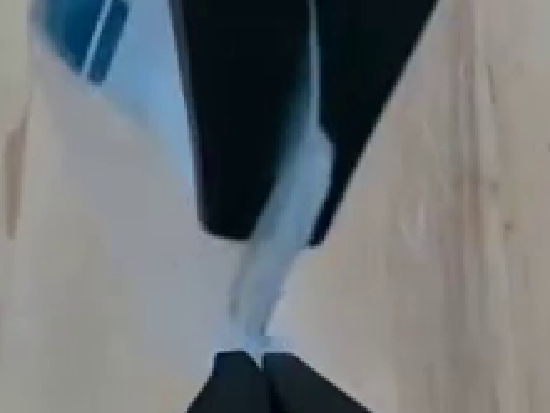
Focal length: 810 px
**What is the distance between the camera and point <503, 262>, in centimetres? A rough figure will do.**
31 cm

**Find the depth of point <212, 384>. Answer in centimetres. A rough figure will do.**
9 cm

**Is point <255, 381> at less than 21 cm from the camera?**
Yes

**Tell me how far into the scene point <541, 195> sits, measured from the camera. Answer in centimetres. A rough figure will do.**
32 cm

